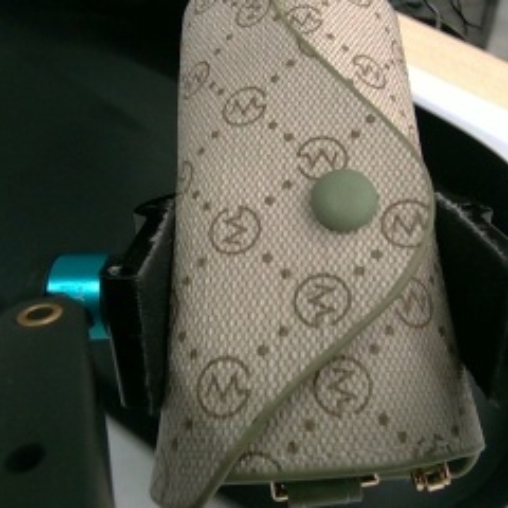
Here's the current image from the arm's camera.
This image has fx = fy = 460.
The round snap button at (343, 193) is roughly 1.1 cm across.
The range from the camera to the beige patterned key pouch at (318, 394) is 7.6 cm.
